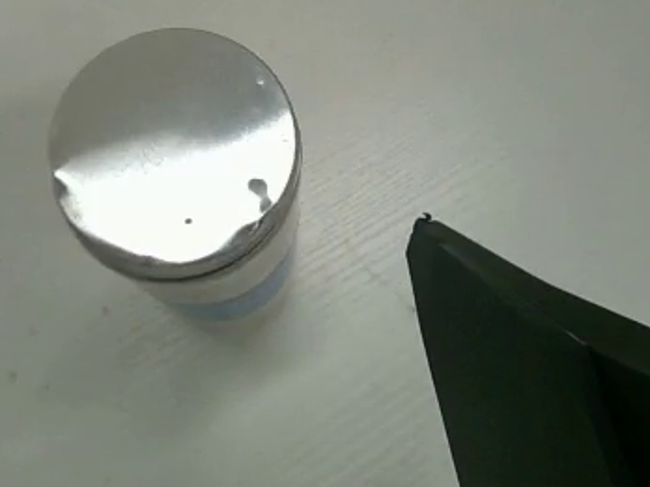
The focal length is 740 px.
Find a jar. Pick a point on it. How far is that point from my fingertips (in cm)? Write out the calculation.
Where the fingertips would meet: at (197, 243), depth ≈ 14.9 cm
Jar: at (174, 140), depth ≈ 16.2 cm
Ahead = object depth - fingertip depth = 16.2 - 14.9 = 1.3 cm
Right of the fingertips ≈ -0.5 cm
Down from the fingertips ≈ -2.1 cm
Total distance = √(ahead² + right² + down²) = √(1.3² + (-0.5)² + (-2.1)²) = 2.5 cm
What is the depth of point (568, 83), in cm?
31.8
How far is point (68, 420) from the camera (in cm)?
29.0
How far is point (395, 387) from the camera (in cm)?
28.4
